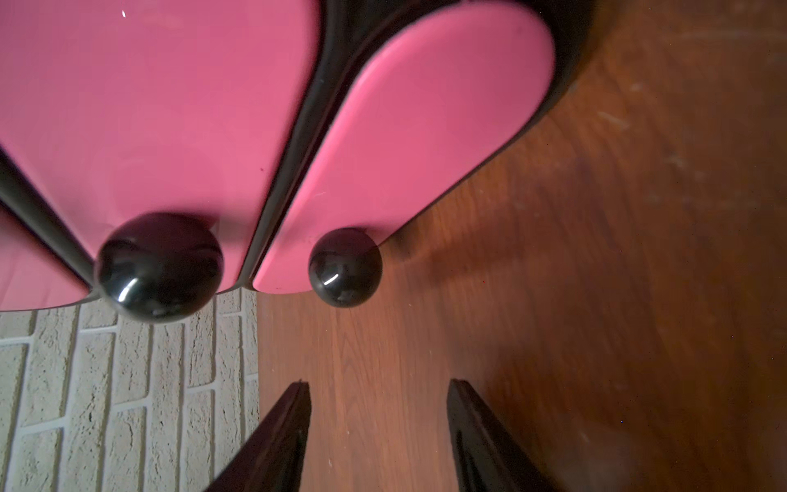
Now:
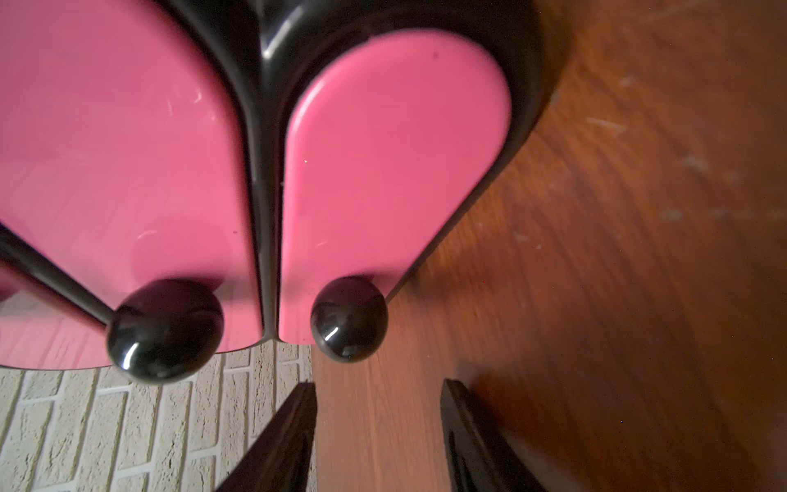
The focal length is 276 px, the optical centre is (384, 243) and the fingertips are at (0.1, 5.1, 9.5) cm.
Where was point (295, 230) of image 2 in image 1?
[321, 176]
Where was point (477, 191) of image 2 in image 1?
[489, 159]
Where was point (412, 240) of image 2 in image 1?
[417, 197]
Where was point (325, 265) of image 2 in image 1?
[328, 215]
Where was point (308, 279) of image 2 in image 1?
[309, 227]
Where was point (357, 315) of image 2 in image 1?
[357, 265]
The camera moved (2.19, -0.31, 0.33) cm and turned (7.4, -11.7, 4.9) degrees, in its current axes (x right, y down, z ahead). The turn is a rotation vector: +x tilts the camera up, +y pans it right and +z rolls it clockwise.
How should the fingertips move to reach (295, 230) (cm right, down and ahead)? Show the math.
Match in image 1: (321, 176)
Lens distortion: small
Corrected for the turn = (321, 176) rotated by (-7.4, 11.7, -4.9) degrees = (375, 217)
Shift in x = 375 - 295 = 80 px
Pixels from centre = 375 - 384 = -9 px
Depth = (focal length * move right - pixels from centre * move ahead) / shift = (276 * 2.19 - (-9) * 0.33) / 80 = (604.44 - (-2.97)) / 80 = 607.41 / 80 = 7.6 cm
Right of the camera = (x - centre x) * depth / focal length = (295 - 384) * 7.6 / 276 = -2.5 cm
Down from the camera = (y - centre y) * depth / focal length = (230 - 243) * 7.6 / 276 = -0.4 cm
Offset = (right, down, depth) - fingertips = (-2.5, -0.4, 7.6) - (0.1, 5.1, 9.5) = (-2.6, -5.5, -1.9) cm
Between the fingers? no
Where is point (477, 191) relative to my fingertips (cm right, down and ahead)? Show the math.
Match in image 1: (489, 159)
Lens distortion: small
Corrected for the turn = (489, 159) rotated by (-7.4, 11.7, -4.9) degrees = (548, 179)
Shift in x = 548 - 477 = 71 px
Pixels from centre = 548 - 384 = 164 px
Depth = (focal length * move right - pixels from centre * move ahead) / shift = (276 * 2.19 - 164 * 0.33) / 71 = (604.44 - 54.12) / 71 = 550.32 / 71 = 7.8 cm
Right of the camera = (x - centre x) * depth / focal length = (477 - 384) * 7.8 / 276 = 2.6 cm
Down from the camera = (y - centre y) * depth / focal length = (191 - 243) * 7.8 / 276 = -1.5 cm
Offset = (right, down, depth) - fingertips = (2.6, -1.5, 7.8) - (0.1, 5.1, 9.5) = (2.5, -6.6, -1.7) cm
Between the fingers? no
